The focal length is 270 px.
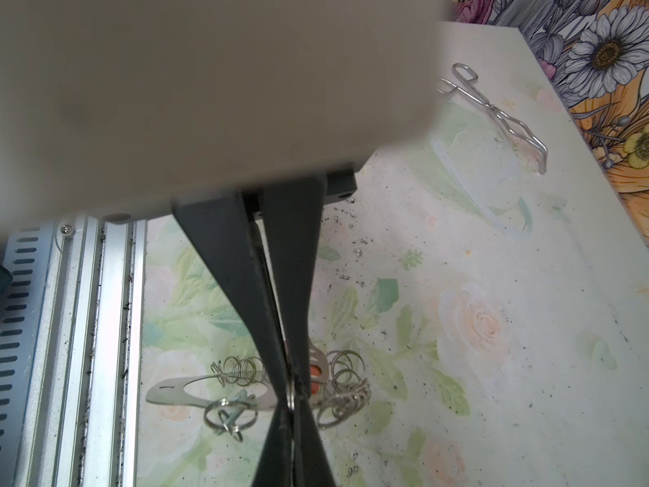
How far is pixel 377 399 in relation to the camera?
0.920ft

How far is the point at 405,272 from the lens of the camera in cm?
34.7

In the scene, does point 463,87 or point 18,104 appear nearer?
point 18,104

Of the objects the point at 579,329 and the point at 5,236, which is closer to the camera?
the point at 5,236

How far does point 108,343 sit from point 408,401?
0.999 feet

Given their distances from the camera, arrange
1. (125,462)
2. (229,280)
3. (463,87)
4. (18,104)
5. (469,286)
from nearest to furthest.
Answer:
(18,104), (229,280), (125,462), (469,286), (463,87)

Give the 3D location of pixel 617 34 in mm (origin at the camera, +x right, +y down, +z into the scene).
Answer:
(484, -328, 545)

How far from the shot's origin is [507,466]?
11.50 inches

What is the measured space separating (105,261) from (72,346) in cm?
8.1

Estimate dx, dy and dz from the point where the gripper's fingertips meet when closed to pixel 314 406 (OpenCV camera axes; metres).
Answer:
(0.001, 0.095, 0.170)

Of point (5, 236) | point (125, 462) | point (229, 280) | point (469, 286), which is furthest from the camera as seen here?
point (469, 286)

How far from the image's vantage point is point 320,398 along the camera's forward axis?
265 millimetres

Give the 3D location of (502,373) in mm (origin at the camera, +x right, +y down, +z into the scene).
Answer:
(199, 139, 330)

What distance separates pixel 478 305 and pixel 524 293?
7.5 cm

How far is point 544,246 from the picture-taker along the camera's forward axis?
1.387 ft

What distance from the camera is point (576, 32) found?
597 millimetres

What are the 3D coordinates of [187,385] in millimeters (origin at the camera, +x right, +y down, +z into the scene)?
(-130, 126, 237)

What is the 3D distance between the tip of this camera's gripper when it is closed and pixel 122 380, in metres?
0.233

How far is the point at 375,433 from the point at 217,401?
15.7 centimetres

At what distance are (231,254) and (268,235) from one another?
1.3cm

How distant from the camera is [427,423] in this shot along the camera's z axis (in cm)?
28.6

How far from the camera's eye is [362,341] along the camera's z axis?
0.299 m

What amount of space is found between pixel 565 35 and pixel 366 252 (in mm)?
626

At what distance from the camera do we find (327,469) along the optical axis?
0.204ft

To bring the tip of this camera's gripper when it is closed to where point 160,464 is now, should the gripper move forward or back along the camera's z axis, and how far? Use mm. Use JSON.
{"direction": "forward", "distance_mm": 119}

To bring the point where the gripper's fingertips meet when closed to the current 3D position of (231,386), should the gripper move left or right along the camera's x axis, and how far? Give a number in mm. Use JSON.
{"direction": "left", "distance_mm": 78}

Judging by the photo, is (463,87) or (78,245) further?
(463,87)
